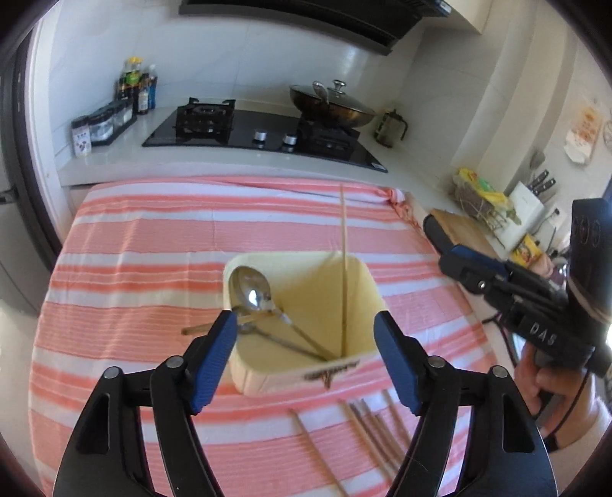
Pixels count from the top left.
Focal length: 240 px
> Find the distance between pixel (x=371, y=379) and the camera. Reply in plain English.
Estimated at 298 millimeters.
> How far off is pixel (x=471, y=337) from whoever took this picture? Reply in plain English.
I'd say 384 millimeters.
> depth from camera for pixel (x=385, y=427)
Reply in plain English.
About 244 millimeters from the camera.
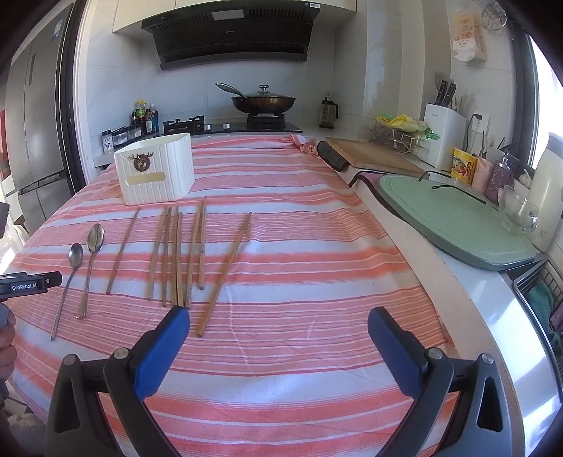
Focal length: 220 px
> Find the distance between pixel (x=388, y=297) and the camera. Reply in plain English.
Estimated at 221 millimeters.
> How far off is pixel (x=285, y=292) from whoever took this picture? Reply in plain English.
I'd say 233 millimeters.
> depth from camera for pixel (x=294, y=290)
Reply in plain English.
About 236 millimeters from the camera.
